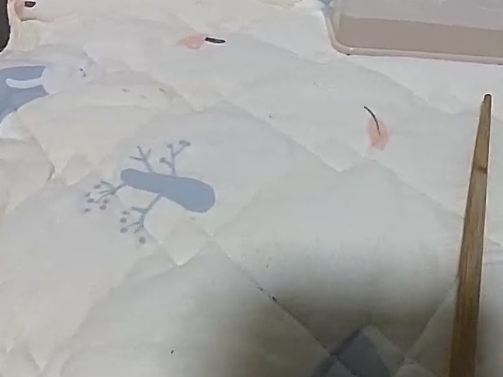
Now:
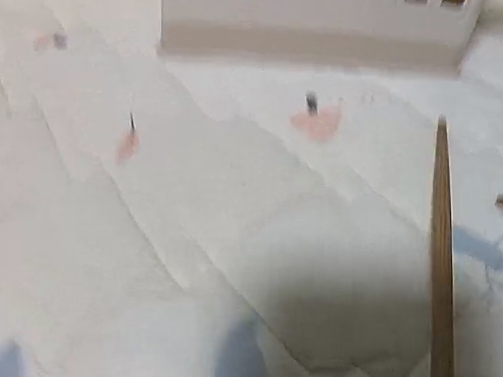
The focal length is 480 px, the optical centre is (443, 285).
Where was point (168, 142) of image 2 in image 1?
[418, 130]
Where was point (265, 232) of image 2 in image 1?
out of view
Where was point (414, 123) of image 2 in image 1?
out of view
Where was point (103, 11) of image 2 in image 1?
[242, 13]
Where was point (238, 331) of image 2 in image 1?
out of view
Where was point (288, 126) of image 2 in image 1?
out of view
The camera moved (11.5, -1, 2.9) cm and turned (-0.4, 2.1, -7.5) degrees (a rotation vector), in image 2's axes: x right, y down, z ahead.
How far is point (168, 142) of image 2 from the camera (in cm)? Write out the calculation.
Same point in image 1: (418, 130)
Lens distortion: too large to triangulate
Estimated depth ≈ 18.4 cm
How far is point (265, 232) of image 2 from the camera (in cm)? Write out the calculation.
Same point in image 1: out of view, so can't triangulate
Estimated depth ≈ 17.4 cm
